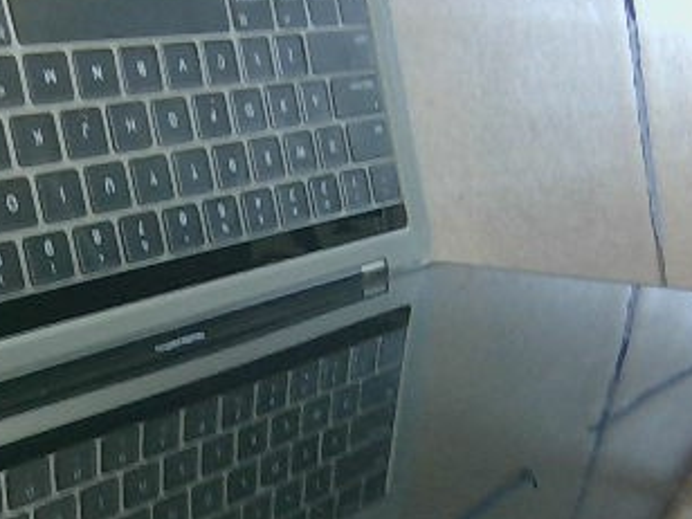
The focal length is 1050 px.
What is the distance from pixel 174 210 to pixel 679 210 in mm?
411

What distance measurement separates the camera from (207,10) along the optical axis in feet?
1.257

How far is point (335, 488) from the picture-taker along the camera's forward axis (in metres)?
0.208

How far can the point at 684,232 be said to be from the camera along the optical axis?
2.234 ft

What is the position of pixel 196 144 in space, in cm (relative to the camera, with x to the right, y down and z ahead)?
(-5.4, -4.1, 37.5)

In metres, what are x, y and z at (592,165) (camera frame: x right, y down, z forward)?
(0.134, -0.051, 0.601)

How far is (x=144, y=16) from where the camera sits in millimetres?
361

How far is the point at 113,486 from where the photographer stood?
8.76 inches

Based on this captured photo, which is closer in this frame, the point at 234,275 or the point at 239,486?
the point at 239,486

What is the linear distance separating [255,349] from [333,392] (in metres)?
0.071

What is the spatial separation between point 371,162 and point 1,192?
179 mm

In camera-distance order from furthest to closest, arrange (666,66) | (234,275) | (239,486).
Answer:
(666,66) → (234,275) → (239,486)

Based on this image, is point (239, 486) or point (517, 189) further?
point (517, 189)

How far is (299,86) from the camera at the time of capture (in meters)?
0.417

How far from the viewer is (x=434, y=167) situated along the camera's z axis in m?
0.493

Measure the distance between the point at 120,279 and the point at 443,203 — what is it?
19.8 centimetres

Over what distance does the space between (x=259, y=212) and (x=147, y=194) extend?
0.174ft

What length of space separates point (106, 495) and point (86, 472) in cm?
2.1

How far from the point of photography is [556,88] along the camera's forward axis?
0.578m

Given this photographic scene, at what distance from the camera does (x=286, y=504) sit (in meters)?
0.202

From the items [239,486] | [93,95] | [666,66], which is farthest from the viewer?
[666,66]

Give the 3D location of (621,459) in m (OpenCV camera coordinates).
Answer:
(0.055, 0.040, 0.216)
